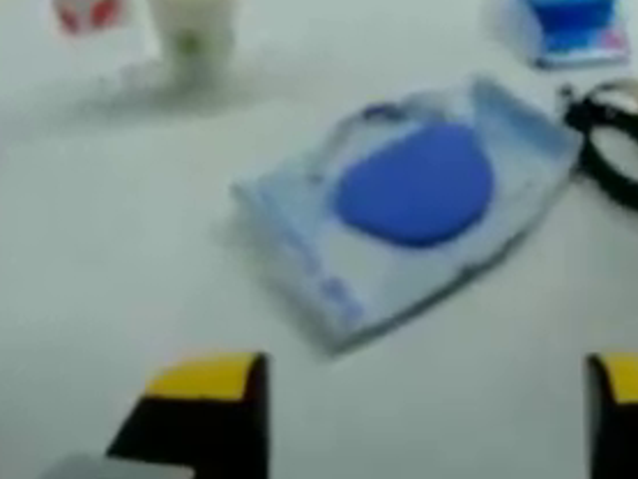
<question>Distance of pixel [565, 335] from the lens, in centimetres?</question>
<answer>Roughly 23.5 cm</answer>
<question>Distance of the table at [127, 284] from the lens, in centimetres?</question>
<answer>Roughly 24.7 cm</answer>
<question>Distance of pixel [427, 275] from the lens, in centimetres?</question>
<answer>Roughly 24.9 cm</answer>
<question>Distance of the cup at [194, 12] from the lens, in centimetres?</question>
<answer>Roughly 27.0 cm</answer>
<question>Distance of the wipes pack at [570, 24] from the lens, in centimetres?</question>
<answer>Roughly 36.8 cm</answer>
<question>Distance of pixel [606, 383] from the lens, in centimetres?</question>
<answer>Roughly 9.0 cm</answer>
